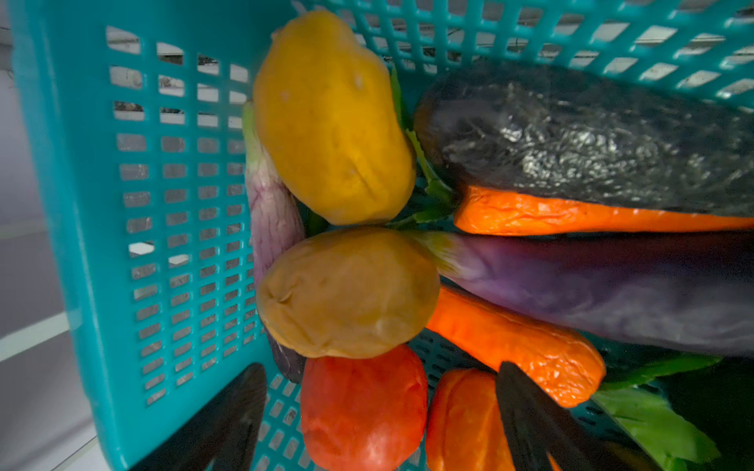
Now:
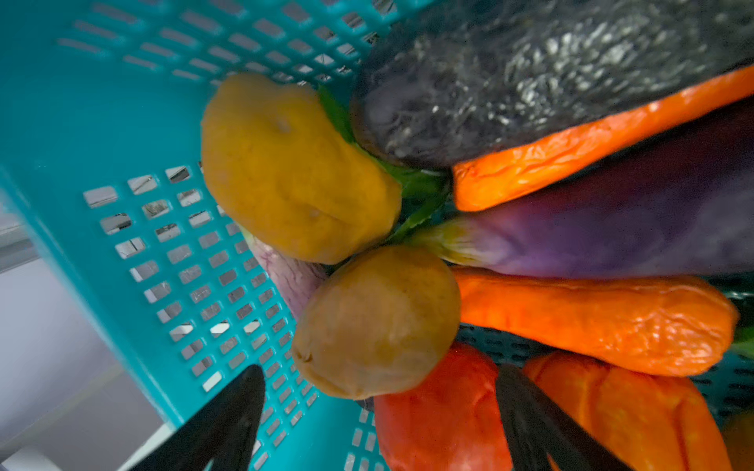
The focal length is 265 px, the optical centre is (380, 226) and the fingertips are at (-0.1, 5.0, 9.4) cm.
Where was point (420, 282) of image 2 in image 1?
[421, 267]
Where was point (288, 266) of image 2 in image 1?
[276, 209]
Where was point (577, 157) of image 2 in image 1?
[559, 223]
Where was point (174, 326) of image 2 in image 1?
[134, 216]
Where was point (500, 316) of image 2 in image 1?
[450, 324]
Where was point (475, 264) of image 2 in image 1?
[449, 274]
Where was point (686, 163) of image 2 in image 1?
[619, 257]
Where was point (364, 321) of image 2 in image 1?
[368, 282]
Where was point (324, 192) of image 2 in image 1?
[367, 158]
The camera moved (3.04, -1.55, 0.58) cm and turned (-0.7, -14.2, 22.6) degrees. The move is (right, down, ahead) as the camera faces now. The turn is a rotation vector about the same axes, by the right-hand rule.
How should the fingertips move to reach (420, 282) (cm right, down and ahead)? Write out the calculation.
In image 1: (421, 267)
Lens distortion: small
Corrected for the turn = (421, 267) rotated by (0.7, 14.2, -22.6) degrees = (504, 233)
Parallax in x = 504 - 420 = 84 px
Pixels from centre = 504 - 380 = 124 px
Depth = (focal length * move right - pixels from centre * move ahead) / parallax = (265 * 3.04 - 124 * 0.58) / 84 = (805.6 - 71.92) / 84 = 733.68 / 84 = 8.7 cm
Right of the camera = (x - centre x) * depth / focal length = (420 - 380) * 8.7 / 265 = 1.3 cm
Down from the camera = (y - centre y) * depth / focal length = (282 - 226) * 8.7 / 265 = 1.8 cm
From the fingertips = (right, down, depth) - fingertips = (1.3, 1.8, 8.7) - (-0.1, 5.0, 9.4) = (1.4, -3.2, -0.7) cm
If I closed now, would that point be between the fingertips? no
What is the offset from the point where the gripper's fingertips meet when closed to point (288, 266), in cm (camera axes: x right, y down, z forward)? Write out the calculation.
In image 1: (276, 209)
Lens distortion: small
Corrected for the turn = (276, 209) rotated by (0.7, 14.2, -22.6) degrees = (346, 233)
Parallax in x = 346 - 288 = 58 px
Pixels from centre = 346 - 380 = -34 px
Depth = (focal length * move right - pixels from centre * move ahead) / parallax = (265 * 3.04 - (-34) * 0.58) / 58 = (805.6 - (-19.72)) / 58 = 825.32 / 58 = 14.2 cm
Right of the camera: about -5.0 cm
Down from the camera: about 2.0 cm
From the fingertips = (right, down, depth) - fingertips = (-5.0, 2.0, 14.2) - (-0.1, 5.0, 9.4) = (-4.9, -3.0, 4.8) cm
If I closed now, would that point be between the fingertips? no
